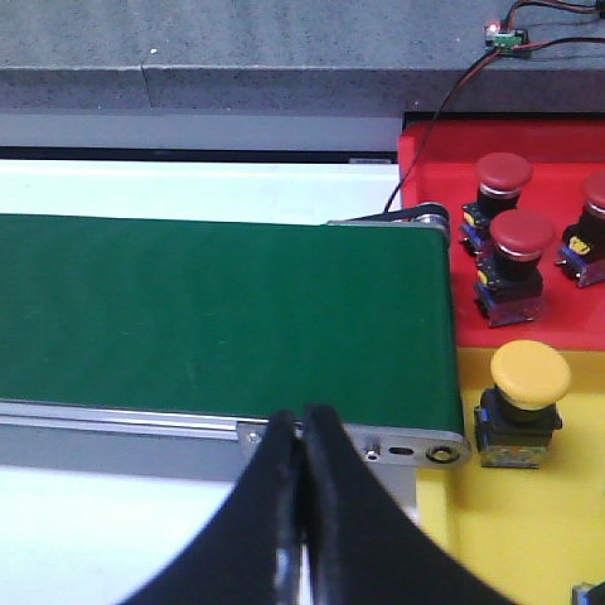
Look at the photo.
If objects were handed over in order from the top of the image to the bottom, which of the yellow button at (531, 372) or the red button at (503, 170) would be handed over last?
The yellow button
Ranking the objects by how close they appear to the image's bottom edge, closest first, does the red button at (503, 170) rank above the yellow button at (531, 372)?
No
